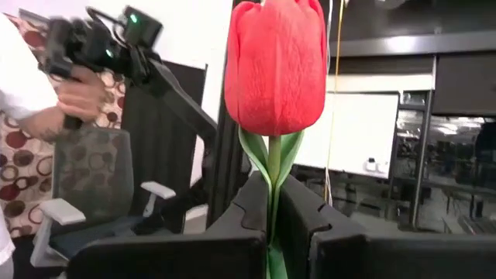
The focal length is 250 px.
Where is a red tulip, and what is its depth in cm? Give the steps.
Location: (276, 69)
Endpoints: (226, 67), (325, 67)
Size in the image = 325 - 226 = 99 px
Physical size ≈ 3.4 cm
Distance from the camera = focal length * physical size / size in the image = 250 * 3.4 / 99 = 8.6 cm
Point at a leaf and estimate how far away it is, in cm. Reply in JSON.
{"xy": [291, 139], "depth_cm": 9.3}
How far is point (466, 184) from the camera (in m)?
2.770
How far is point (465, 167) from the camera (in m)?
2.755
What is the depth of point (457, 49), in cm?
257.5
